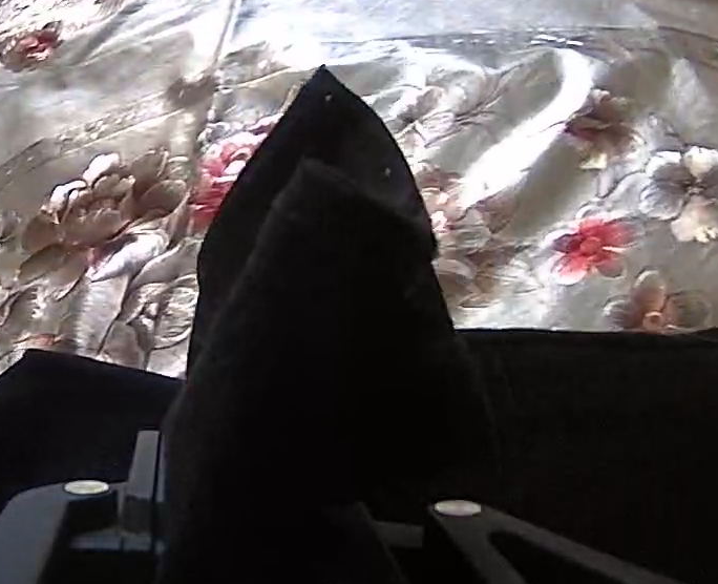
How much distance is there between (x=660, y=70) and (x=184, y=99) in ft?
0.964

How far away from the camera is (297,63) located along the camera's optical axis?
1.531ft

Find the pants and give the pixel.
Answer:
[322, 253]

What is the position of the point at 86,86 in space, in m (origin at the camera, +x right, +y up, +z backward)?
(-0.201, 0.156, -0.552)

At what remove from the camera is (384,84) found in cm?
42.7

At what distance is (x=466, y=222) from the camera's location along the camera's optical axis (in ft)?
1.116

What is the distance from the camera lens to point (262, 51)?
48.8cm

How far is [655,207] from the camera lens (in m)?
0.308

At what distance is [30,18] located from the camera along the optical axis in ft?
2.248

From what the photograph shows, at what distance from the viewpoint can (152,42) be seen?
1.825 feet

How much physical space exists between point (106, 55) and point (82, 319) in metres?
0.280

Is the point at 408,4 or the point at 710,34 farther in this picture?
the point at 408,4

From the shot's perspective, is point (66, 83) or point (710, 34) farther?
point (66, 83)

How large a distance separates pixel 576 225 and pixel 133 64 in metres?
0.370

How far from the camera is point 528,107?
373 mm

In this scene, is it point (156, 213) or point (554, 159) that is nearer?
point (554, 159)

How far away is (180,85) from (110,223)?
123mm

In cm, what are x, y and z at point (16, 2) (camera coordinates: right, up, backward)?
(-36.3, 32.0, -75.6)
